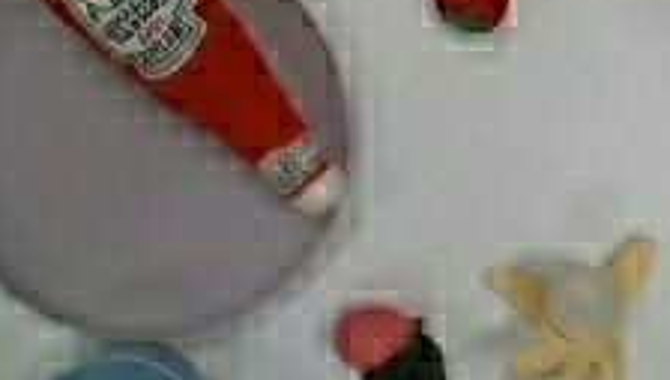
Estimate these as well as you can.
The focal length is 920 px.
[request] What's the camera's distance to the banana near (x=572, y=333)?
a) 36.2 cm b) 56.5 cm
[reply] b
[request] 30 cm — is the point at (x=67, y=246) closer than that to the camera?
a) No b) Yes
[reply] a
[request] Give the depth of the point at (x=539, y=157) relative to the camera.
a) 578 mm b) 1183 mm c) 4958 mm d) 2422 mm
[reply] a
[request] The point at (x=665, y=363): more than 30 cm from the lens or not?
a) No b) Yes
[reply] b
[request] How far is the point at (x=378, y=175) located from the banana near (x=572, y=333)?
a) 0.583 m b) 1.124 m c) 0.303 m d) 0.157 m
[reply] d
